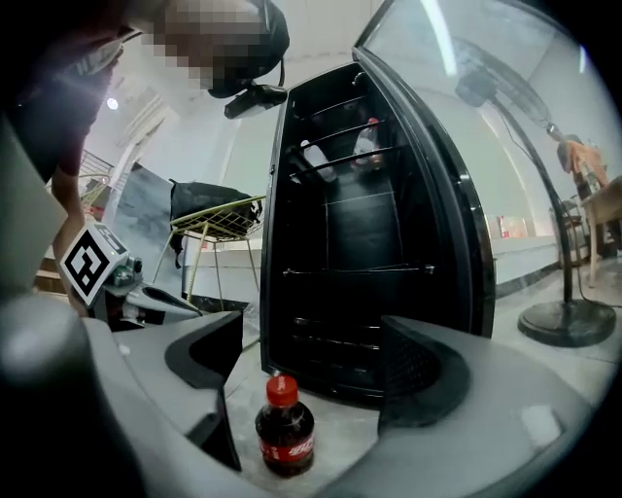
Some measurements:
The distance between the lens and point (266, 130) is 1.344 m.
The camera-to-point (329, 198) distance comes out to 0.640 m.
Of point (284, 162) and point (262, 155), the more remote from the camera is point (262, 155).
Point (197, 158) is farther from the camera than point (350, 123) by 0.545 m.
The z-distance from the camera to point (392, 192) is 0.510 m.
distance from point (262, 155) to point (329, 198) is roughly 1.037 m
